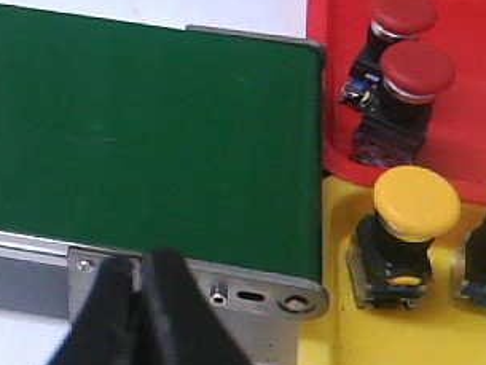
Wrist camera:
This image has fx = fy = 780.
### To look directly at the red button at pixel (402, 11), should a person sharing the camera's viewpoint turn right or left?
right

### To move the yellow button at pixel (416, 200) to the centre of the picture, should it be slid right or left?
left

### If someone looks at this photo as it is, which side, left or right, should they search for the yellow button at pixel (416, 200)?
right

